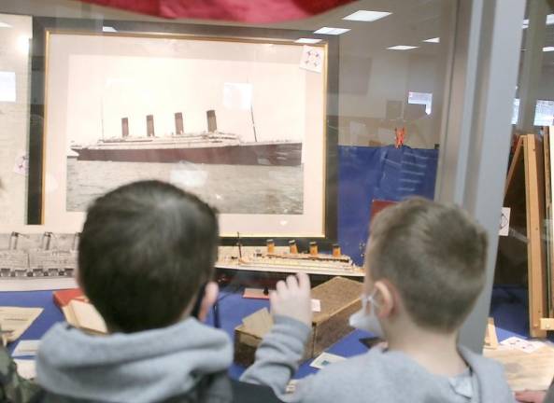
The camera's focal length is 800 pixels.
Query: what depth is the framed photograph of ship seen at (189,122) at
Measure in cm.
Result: Close to 203.5 cm.
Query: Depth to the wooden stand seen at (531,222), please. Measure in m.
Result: Its depth is about 1.962 m.
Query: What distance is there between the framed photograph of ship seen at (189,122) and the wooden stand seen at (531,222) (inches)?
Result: Roughly 35.1 in.
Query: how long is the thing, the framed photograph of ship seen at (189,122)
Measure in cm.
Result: Probably 74.6 cm.
